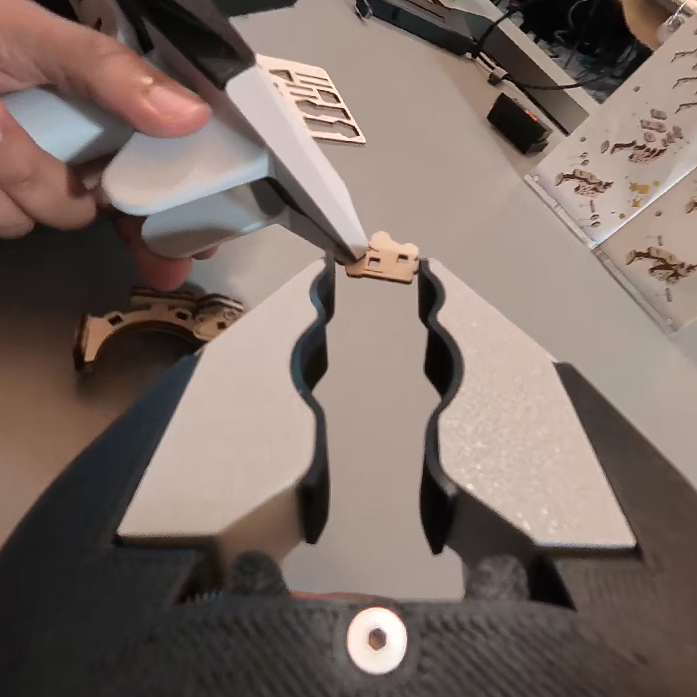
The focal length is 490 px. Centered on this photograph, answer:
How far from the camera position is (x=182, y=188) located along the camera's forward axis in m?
0.14

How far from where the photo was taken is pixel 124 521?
0.227 ft

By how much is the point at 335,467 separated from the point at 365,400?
0.115ft

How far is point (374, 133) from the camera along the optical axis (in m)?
0.35

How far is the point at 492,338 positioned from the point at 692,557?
0.05 metres

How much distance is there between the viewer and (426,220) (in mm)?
317

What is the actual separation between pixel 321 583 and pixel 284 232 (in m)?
0.17

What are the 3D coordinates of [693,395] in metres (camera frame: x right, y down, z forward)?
(0.241, 0.031, 0.325)

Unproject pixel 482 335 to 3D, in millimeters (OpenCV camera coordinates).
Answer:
(28, -3, 98)

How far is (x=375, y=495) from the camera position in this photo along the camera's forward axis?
7.92 inches

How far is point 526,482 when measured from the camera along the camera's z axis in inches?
2.78

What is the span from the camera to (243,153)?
0.15m

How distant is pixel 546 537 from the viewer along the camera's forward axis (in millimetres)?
64

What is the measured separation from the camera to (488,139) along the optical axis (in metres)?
0.42

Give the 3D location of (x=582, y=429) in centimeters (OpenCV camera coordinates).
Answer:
(3.8, 1.3, 7.8)
